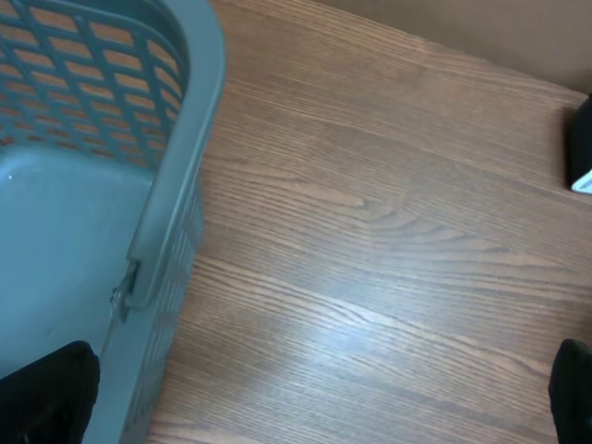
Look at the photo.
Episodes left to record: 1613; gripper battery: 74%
Operator: Pick the farther one: pixel (67, 112) or pixel (546, 396).
Robot: Pixel (546, 396).
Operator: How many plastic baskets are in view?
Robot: One
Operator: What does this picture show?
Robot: A blue-grey plastic basket with lattice sides sits on a wood-grain surface, with dark objects partly visible at the edges.
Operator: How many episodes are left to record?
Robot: There are 1613 episodes left to record.
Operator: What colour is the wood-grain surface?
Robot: Brown
